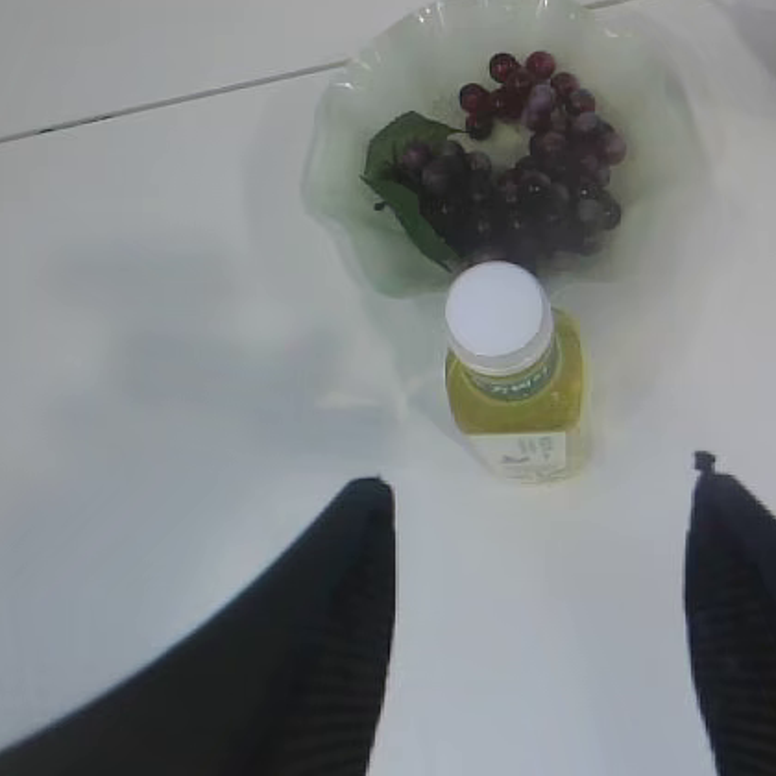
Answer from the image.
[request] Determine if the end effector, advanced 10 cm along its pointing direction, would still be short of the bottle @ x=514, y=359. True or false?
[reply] true
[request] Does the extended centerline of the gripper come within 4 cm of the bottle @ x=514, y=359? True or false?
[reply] false
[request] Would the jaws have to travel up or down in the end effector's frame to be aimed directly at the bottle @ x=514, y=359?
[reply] down
